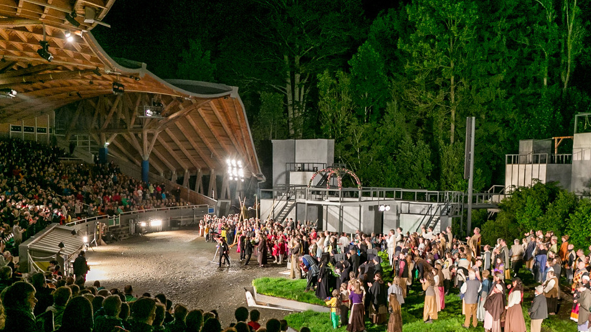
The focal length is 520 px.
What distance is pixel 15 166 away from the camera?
22532 millimetres

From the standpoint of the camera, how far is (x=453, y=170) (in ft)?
77.6

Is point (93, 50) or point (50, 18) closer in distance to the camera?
point (50, 18)

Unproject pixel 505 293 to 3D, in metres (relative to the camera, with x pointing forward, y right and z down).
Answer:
(9.63, 3.88, 2.35)

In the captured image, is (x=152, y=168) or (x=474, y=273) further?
(x=152, y=168)

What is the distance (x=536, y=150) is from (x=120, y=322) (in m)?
20.2

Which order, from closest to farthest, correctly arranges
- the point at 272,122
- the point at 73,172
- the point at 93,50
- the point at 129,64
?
the point at 93,50 < the point at 129,64 < the point at 73,172 < the point at 272,122

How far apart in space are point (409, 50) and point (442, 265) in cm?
1596

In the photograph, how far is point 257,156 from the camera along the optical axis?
104ft

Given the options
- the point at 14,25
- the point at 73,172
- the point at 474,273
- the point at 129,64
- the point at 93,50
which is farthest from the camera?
the point at 73,172

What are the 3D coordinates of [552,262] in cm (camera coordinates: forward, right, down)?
(1129, 554, 208)

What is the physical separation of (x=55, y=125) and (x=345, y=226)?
18.7 m

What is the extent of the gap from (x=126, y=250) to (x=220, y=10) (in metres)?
25.6

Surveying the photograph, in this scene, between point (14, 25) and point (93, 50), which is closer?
point (14, 25)

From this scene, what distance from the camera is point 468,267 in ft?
37.8

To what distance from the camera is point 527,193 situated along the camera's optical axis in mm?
16883

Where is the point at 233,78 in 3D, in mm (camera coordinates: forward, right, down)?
(36300, -4285, -6026)

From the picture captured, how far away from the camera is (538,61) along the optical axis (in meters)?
25.2

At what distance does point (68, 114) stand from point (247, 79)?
11106mm

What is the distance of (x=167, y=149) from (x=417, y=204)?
17.0 m

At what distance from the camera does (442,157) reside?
23923 mm

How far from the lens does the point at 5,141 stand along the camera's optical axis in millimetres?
25589

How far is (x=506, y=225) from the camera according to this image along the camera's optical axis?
16.9 meters
